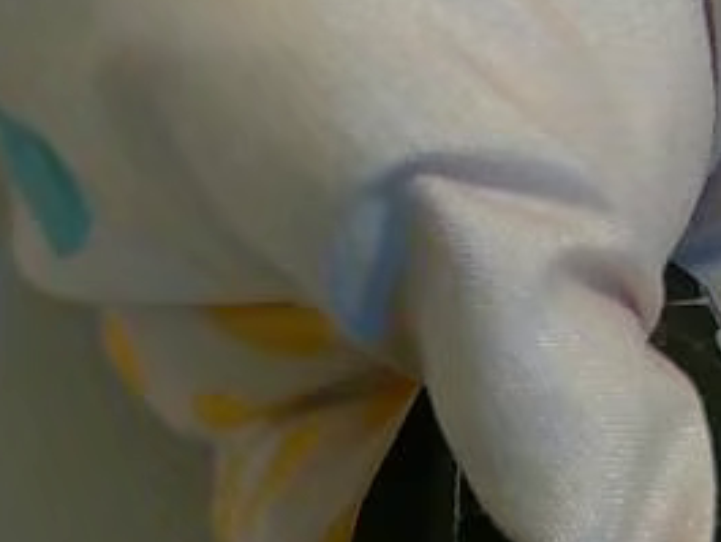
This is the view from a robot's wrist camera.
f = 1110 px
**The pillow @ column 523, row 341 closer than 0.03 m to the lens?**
Nope

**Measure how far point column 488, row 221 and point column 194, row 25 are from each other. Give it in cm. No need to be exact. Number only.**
3

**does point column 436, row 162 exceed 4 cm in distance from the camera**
Yep

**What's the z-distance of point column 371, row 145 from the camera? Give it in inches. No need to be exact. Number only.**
3

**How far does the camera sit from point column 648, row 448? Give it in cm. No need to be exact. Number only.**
7

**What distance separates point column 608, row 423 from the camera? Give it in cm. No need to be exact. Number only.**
7

